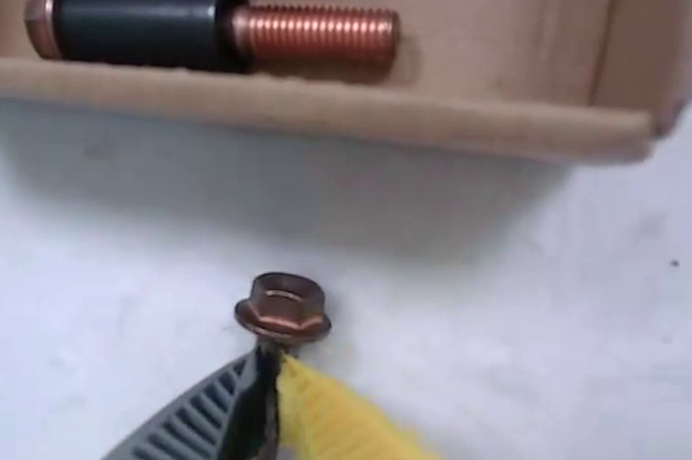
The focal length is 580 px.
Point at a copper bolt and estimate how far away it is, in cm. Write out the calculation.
Position in the image: (282, 311)
Edges: (252, 286), (323, 336)
Apparent size = √((323 - 252)² + (336 - 286)²) = 87 px
Actual size ≈ 1.8 cm
Depth = focal length × actual size / apparent size = 580 × 1.8 / 87 = 12.0 cm
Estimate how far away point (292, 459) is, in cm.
13.4
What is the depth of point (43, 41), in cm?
12.9
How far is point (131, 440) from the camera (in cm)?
9.9
